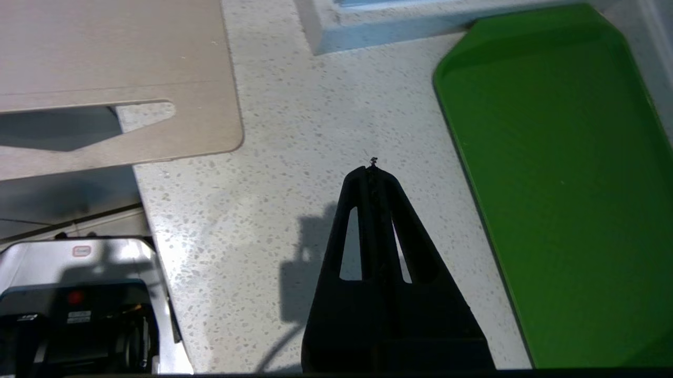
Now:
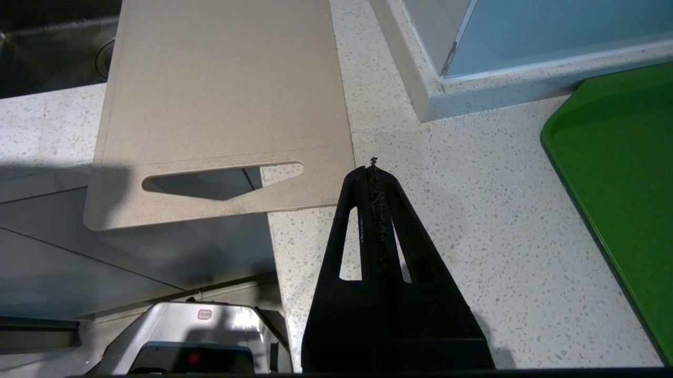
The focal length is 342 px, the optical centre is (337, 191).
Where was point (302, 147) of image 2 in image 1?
[171, 81]
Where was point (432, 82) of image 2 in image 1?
[327, 10]
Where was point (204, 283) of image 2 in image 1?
[77, 214]
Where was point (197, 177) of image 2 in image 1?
[23, 118]
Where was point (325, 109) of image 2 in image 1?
[199, 31]
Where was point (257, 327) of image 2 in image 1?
[149, 258]
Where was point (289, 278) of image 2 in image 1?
[167, 238]
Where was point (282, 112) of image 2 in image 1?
[140, 32]
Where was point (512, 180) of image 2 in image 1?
[402, 123]
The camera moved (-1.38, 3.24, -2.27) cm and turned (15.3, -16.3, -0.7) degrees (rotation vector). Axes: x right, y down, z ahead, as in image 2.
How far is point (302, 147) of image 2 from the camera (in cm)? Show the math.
Same point in image 1: (171, 81)
Lens distortion: small
Corrected for the turn = (171, 81) rotated by (-15.3, 16.3, 0.7) degrees = (285, 180)
Disparity in y = 180 − 147 = 33 px
Pixels from centre = 180 − 191 = -11 px
Depth = (focal length × move down − pixels from centre × move ahead) ÷ disparity = (342 × 3.24 − (-11) × (-2.27)) ÷ 33 = (1108.08 − 24.97) ÷ 33 = 1083.11 ÷ 33 = 32.8 cm
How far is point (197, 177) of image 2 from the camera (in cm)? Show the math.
Same point in image 1: (23, 118)
Lens distortion: small
Corrected for the turn = (23, 118) rotated by (-15.3, 16.3, 0.7) degrees = (172, 213)
Disparity in y = 213 − 177 = 36 px
Pixels from centre = 213 − 191 = 22 px
Depth = (focal length × move down − pixels from centre × move ahead) ÷ disparity = (342 × 3.24 − 22 × (-2.27)) ÷ 36 = (1108.08 − (-49.94)) ÷ 36 = 1158.02 ÷ 36 = 32.2 cm
